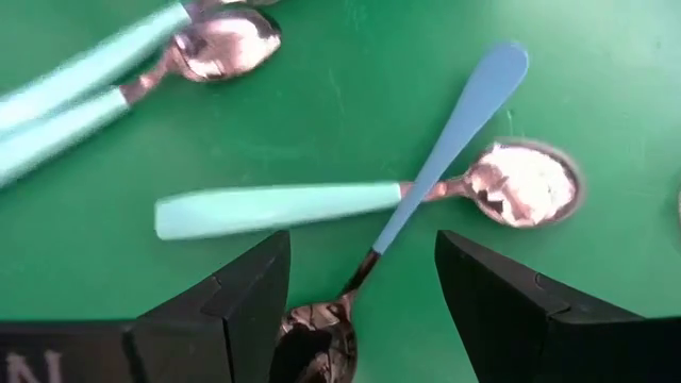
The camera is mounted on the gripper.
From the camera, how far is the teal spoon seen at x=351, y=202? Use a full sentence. The teal spoon seen at x=351, y=202 has a depth from the camera of 14.8 centimeters.
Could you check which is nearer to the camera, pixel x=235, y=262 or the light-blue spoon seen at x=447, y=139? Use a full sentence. Looking at pixel x=235, y=262 and the light-blue spoon seen at x=447, y=139, what sits nearer the lens is pixel x=235, y=262.
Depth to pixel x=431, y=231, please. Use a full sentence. Pixel x=431, y=231 sits 15.3 centimeters from the camera.
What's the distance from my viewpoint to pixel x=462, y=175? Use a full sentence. From the lens, pixel x=462, y=175 is about 15.3 centimeters away.
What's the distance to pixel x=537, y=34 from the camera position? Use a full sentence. From the lens, pixel x=537, y=34 is about 17.0 centimeters away.
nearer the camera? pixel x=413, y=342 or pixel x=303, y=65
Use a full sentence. Looking at pixel x=413, y=342 and pixel x=303, y=65, what sits nearer the lens is pixel x=413, y=342.
